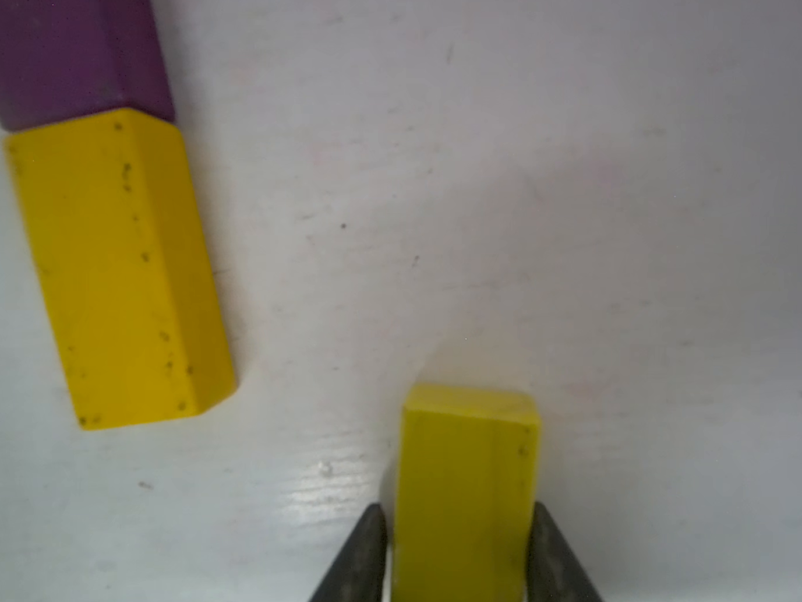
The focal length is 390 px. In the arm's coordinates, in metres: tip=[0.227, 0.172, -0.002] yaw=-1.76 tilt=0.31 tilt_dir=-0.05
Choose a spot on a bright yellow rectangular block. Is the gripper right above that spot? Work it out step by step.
Bright yellow rectangular block: pixel (468, 432)
Going straight down, the gripper lands at: (448, 526)
Gap right in the image: about 0.004 m
Gap up in the image: about 0.030 m
Image right, in the arm's axes = (cos(yaw), sin(yaw)) = (cos(-1.76), sin(-1.76)) = (-0.188, -0.982)
Image up, in the arm's axes = (-sin(yaw), cos(yaw)) = (0.982, -0.188)
Move = gap right * image right + gap up * image up = 0.004 * (-0.188, -0.982) + 0.030 * (0.982, -0.188) = (0.029, -0.010) m
Target = tip + move = (0.227, 0.172) + (0.029, -0.010) = (0.256, 0.162) m
Length of the move = sqrt(0.029^2 + (-0.010)^2) = 0.031 m
Lined up (within 0.02 m)? 0.031 >= 0.02, so no
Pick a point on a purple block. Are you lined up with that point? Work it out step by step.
Purple block: pixel (60, 12)
Going straight down, the gripper lands at: (448, 526)
Gap right in the image: about -0.066 m
Gap up in the image: about 0.099 m
Image right, in the arm's axes = (cos(yaw), sin(yaw)) = (cos(-1.76), sin(-1.76)) = (-0.188, -0.982)
Image up, in the arm's axes = (-sin(yaw), cos(yaw)) = (0.982, -0.188)
Move = gap right * image right + gap up * image up = -0.066 * (-0.188, -0.982) + 0.099 * (0.982, -0.188) = (0.110, 0.046) m
Target = tip + move = (0.227, 0.172) + (0.110, 0.046) = (0.337, 0.218) m
Length of the move = sqrt(0.110^2 + 0.046^2) = 0.119 m
Lined up (within 0.02 m)? 0.119 >= 0.02, so no
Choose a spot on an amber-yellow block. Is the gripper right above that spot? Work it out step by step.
Amber-yellow block: pixel (99, 170)
Going straight down, the gripper lands at: (448, 526)
Gap right in the image: about -0.061 m
Gap up in the image: about 0.075 m
Image right, in the arm's axes = (cos(yaw), sin(yaw)) = (cos(-1.76), sin(-1.76)) = (-0.188, -0.982)
Image up, in the arm's axes = (-sin(yaw), cos(yaw)) = (0.982, -0.188)
Move = gap right * image right + gap up * image up = -0.061 * (-0.188, -0.982) + 0.075 * (0.982, -0.188) = (0.085, 0.046) m
Target = tip + move = (0.227, 0.172) + (0.085, 0.046) = (0.312, 0.218) m
Length of the move = sqrt(0.085^2 + 0.046^2) = 0.097 m
Lined up (within 0.02 m)? 0.097 >= 0.02, so no
